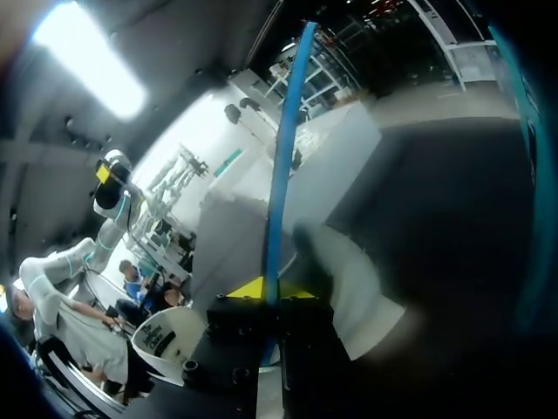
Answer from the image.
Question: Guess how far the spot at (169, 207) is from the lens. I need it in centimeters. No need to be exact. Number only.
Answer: 301

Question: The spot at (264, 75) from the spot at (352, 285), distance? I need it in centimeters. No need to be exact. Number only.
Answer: 548

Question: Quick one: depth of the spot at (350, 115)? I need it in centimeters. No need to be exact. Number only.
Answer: 29

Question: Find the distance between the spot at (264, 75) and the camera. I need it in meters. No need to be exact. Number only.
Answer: 4.08

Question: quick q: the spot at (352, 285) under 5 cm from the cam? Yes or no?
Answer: No.

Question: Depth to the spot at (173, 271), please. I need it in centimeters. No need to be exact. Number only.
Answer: 185

